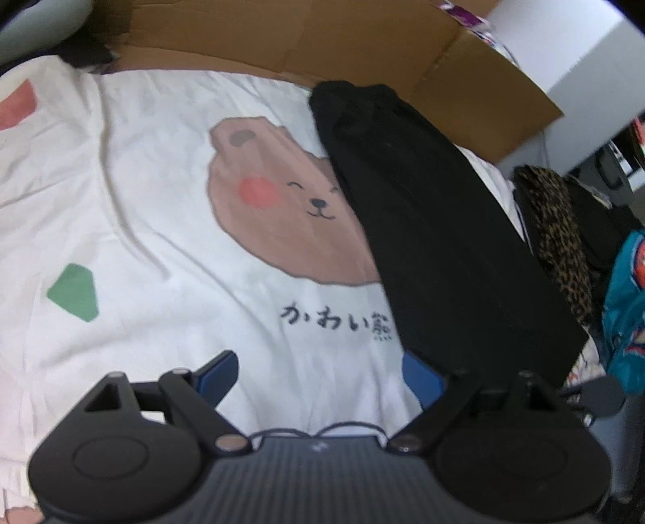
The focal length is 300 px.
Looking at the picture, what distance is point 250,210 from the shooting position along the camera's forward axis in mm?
241

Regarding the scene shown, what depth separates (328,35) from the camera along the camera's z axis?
1.070ft

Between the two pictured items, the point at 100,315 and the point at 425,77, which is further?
the point at 425,77

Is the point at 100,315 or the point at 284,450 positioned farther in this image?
the point at 100,315

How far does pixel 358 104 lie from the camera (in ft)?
0.987

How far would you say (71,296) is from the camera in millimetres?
148

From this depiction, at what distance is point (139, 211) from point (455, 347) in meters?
0.289

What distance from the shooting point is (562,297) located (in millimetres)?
353

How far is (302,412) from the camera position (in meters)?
0.196

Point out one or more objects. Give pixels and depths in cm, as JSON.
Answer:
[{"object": "brown cardboard box", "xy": [363, 44], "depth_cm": 32.8}, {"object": "white bear-print sheet", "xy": [161, 193], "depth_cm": 21.3}, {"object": "long black garment", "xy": [435, 241], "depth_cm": 27.3}]

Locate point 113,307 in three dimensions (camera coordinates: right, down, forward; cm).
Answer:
(-14.2, 2.1, 16.1)

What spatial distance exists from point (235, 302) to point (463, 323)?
0.199 m

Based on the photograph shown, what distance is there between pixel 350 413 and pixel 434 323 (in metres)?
0.101

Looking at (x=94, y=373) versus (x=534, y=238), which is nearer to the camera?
(x=94, y=373)

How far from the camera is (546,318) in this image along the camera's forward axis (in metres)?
0.317

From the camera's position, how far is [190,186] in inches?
8.92

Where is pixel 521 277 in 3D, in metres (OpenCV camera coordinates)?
(0.257, 0.002, 0.320)

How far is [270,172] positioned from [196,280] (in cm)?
12.7
